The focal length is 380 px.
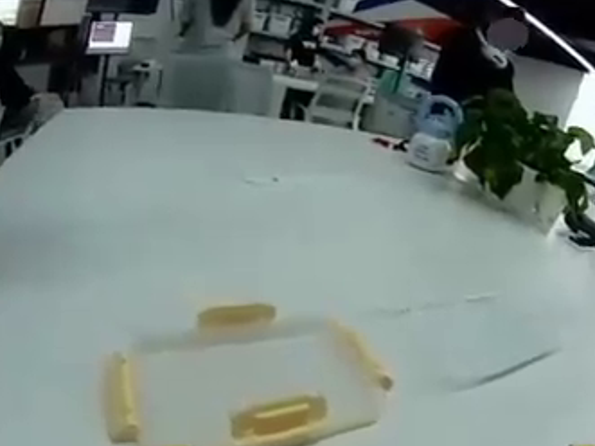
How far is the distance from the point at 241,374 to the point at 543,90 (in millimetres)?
7318

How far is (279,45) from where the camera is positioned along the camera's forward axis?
205.36 inches

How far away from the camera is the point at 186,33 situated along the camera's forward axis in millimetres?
2419

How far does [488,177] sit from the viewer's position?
2.768ft

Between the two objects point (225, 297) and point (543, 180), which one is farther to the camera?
point (543, 180)

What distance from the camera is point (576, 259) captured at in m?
0.644

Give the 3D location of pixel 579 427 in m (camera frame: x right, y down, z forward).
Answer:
(0.244, 0.181, 0.235)

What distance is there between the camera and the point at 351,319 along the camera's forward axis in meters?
0.341

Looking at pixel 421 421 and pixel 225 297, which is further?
pixel 225 297

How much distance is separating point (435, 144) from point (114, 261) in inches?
34.45

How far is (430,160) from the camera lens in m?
0.997

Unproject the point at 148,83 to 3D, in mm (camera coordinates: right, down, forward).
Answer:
(-1809, -1622, 4017)

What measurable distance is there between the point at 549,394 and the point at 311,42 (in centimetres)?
518.9

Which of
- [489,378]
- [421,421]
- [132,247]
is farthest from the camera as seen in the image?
[132,247]

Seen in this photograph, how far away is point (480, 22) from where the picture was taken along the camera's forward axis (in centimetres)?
164.2

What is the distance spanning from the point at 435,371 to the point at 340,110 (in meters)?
3.199

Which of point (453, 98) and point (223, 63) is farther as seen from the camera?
point (453, 98)

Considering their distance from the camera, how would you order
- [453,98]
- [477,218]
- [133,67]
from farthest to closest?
[133,67]
[453,98]
[477,218]

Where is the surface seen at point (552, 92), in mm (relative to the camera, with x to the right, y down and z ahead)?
(4302, -2528, 5419)

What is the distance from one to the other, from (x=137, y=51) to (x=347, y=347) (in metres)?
5.063

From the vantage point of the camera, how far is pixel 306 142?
985 millimetres

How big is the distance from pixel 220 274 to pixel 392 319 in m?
0.175

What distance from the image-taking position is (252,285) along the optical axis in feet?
1.195
